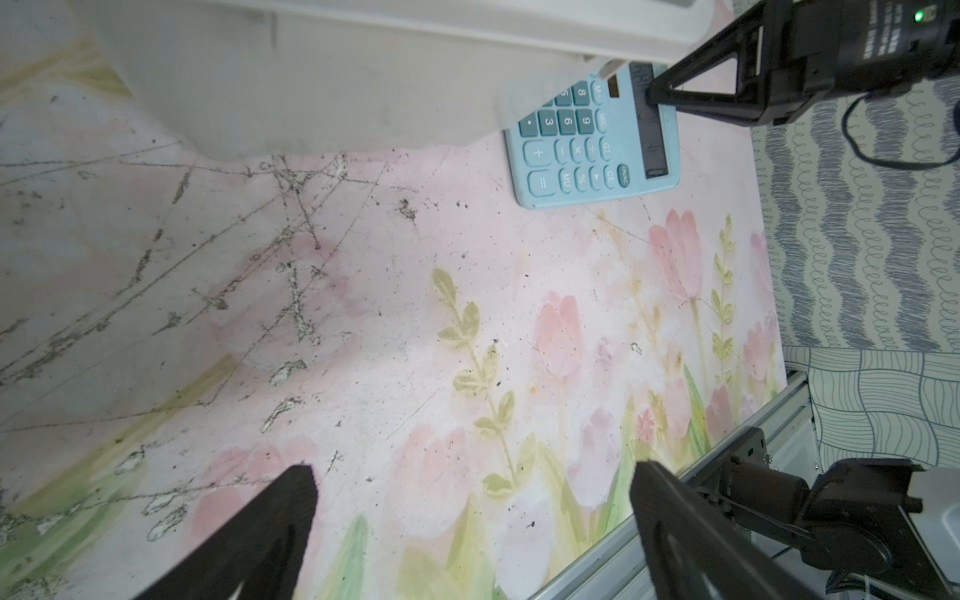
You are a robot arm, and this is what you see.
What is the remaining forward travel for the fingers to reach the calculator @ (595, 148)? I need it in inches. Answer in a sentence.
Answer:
Along the gripper's pointing direction, the calculator @ (595, 148) lies ahead of the fingertips by 8.9 in.
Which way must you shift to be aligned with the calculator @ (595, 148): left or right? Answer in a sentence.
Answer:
Horizontally, the calculator @ (595, 148) is offset from the gripper to the right.
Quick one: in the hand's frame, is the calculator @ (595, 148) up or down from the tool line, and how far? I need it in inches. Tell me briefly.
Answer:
Move the gripper 2.5 in up.
